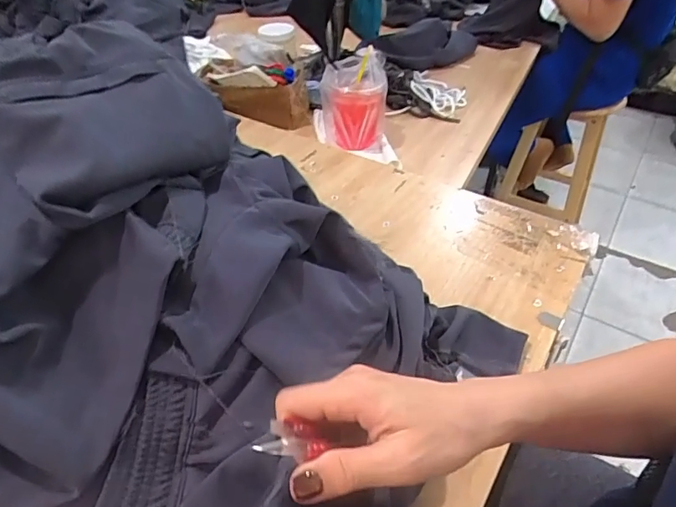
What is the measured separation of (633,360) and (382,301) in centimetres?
19.5

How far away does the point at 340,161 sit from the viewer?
0.868 metres

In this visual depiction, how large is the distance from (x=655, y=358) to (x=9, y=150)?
0.491 metres

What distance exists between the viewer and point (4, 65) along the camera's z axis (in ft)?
1.226

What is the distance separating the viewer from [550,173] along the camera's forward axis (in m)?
1.856

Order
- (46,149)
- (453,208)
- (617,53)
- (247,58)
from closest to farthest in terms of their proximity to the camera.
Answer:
(46,149)
(453,208)
(247,58)
(617,53)

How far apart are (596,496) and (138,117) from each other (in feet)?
1.728

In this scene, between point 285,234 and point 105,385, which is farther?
point 285,234

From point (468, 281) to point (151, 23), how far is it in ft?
4.064

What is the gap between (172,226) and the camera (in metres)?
0.392

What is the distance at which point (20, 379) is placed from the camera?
1.077 feet

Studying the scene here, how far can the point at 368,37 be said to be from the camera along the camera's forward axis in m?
1.187

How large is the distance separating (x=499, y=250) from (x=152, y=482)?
0.537m

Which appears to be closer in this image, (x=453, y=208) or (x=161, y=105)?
(x=161, y=105)

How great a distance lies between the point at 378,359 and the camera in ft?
1.377

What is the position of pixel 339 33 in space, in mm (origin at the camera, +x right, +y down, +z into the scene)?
(3, -517, 1135)

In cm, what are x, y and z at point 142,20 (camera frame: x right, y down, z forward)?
(-57.0, -67.9, 139.9)

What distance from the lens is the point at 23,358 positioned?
33.2 centimetres

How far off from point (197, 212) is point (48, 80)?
15.6 cm

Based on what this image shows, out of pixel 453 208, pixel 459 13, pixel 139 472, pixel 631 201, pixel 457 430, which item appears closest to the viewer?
pixel 457 430

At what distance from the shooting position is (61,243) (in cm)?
34.8

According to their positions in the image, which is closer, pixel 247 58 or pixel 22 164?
pixel 22 164

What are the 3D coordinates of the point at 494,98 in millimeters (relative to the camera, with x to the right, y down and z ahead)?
(358, -354, 1105)
